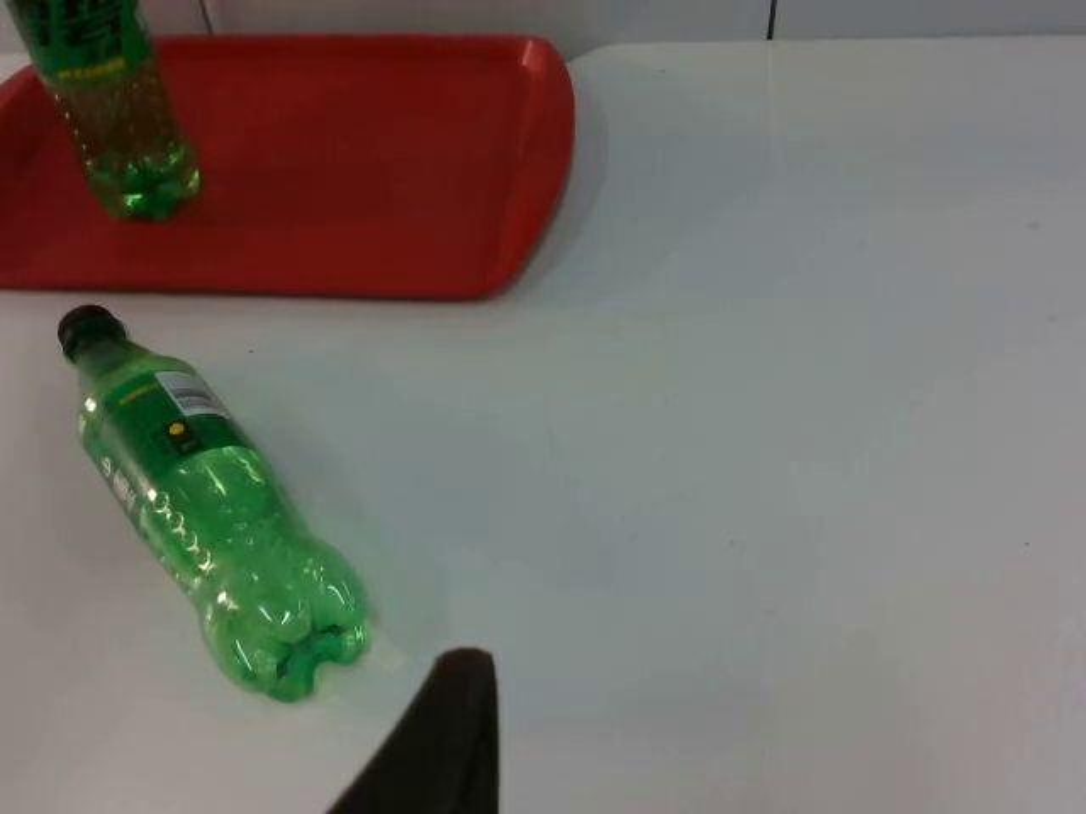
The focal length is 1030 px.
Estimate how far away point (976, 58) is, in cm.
69.3
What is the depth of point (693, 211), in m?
0.611
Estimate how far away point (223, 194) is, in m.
0.642
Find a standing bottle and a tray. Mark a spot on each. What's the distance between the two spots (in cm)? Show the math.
Standing bottle: at (109, 102), depth ≈ 56.5 cm
Tray: at (375, 168), depth ≈ 65.2 cm
Offset in the image plane ≈ 13.0 cm
Depth offset = 65.2 - 56.5 = 8.7 cm
Total distance = √(offset in the image plane² + depth offset²) = √(13.0² + 8.7²) = 15.6 cm
